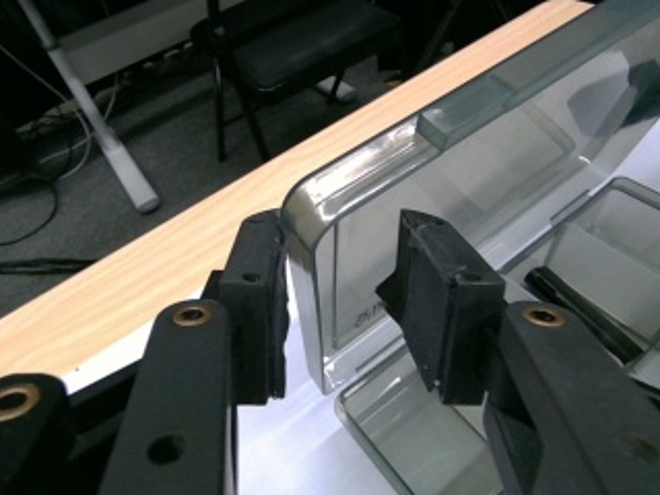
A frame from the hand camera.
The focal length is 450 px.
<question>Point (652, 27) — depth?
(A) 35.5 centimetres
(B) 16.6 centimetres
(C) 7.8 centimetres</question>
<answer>B</answer>
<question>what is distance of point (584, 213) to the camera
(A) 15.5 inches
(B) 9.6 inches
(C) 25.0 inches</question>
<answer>B</answer>
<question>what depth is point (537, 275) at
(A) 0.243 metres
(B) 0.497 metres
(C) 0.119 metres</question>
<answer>A</answer>
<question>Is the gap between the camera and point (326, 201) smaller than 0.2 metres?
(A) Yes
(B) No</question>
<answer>A</answer>
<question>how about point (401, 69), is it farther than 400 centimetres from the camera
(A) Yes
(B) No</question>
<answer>B</answer>
